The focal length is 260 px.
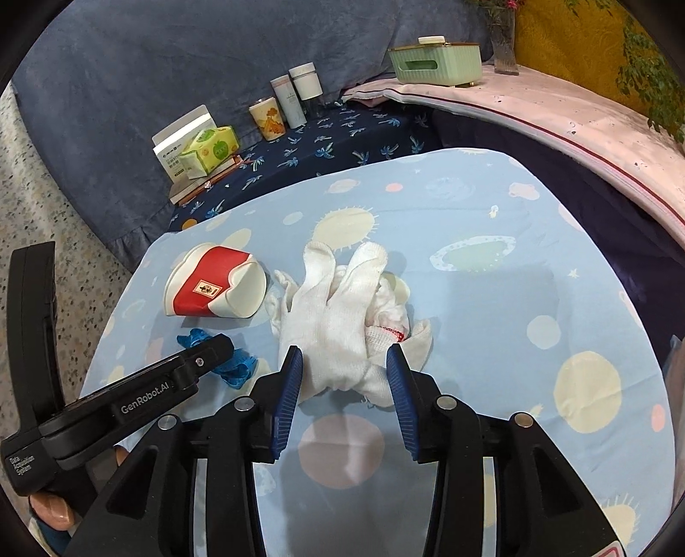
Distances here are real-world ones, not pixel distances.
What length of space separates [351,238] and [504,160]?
0.23 m

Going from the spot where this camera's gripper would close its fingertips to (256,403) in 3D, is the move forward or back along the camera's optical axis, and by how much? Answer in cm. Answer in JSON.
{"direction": "back", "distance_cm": 5.1}

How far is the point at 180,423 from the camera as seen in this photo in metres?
0.06

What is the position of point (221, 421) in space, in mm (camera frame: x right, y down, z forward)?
(-37, 40, 67)

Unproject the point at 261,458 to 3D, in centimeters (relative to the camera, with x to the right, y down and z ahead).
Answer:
(-2.5, 5.1, 6.6)

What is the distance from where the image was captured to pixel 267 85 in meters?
0.63

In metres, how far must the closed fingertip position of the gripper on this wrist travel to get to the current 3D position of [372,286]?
0.05

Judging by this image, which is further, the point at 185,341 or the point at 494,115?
the point at 494,115

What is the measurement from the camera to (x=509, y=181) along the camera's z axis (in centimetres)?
23.1

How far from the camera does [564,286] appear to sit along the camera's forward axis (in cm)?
14.1

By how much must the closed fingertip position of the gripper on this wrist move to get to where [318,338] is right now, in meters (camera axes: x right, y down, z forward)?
(-0.015, -0.010, 0.008)

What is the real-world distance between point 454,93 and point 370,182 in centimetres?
31.3

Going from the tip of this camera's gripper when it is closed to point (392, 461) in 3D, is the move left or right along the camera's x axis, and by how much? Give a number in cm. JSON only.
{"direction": "right", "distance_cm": 2.4}

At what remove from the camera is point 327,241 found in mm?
244

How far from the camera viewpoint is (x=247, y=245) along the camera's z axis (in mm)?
282

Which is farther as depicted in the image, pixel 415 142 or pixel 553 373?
pixel 415 142

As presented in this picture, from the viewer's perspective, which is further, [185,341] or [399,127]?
[399,127]

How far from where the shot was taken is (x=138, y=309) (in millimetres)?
302

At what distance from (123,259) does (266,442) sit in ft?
3.06

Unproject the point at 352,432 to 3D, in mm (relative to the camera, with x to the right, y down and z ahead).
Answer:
(4, 80, 132)

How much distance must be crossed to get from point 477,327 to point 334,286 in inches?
3.69

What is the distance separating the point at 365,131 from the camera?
531mm

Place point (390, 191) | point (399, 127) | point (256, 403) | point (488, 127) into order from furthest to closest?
1. point (399, 127)
2. point (488, 127)
3. point (390, 191)
4. point (256, 403)

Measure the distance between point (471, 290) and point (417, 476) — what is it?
122 mm

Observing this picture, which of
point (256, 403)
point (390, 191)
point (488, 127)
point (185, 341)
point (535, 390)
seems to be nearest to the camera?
point (256, 403)

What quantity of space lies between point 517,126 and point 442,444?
1.391ft

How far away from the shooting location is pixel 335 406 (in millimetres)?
145
